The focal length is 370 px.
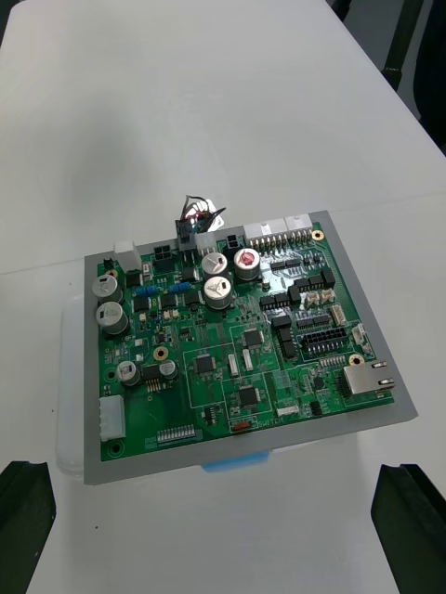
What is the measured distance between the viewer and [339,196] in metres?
0.48

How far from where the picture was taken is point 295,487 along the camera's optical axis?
31.3cm

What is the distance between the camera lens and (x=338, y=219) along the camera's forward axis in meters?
0.46

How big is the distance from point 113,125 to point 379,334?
0.57 metres

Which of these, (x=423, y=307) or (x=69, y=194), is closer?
(x=423, y=307)

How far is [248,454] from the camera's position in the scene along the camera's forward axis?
8.06 inches

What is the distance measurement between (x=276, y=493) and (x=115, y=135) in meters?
0.56

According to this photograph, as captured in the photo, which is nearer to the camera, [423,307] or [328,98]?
[423,307]

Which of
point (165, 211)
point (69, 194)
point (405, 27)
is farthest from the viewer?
point (405, 27)

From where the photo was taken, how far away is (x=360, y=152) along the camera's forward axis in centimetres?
52.6

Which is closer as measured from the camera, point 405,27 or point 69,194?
point 69,194

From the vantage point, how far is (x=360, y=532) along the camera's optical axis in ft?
0.96

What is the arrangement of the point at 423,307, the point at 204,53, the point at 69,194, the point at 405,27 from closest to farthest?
the point at 423,307 < the point at 69,194 < the point at 204,53 < the point at 405,27

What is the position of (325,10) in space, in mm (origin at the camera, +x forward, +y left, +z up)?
(766, -229, 611)

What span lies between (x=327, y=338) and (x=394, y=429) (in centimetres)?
17.1

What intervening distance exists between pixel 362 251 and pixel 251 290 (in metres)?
0.23

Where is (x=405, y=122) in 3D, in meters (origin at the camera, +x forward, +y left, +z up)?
(0.552, -0.287, 0.268)

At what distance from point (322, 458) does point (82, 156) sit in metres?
0.54

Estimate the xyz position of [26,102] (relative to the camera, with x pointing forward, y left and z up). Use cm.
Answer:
(67.3, 35.7, 36.5)

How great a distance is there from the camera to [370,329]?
9.14 inches

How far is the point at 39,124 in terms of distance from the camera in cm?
63.1

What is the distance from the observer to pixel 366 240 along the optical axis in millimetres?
438

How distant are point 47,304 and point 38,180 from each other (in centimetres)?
23.6
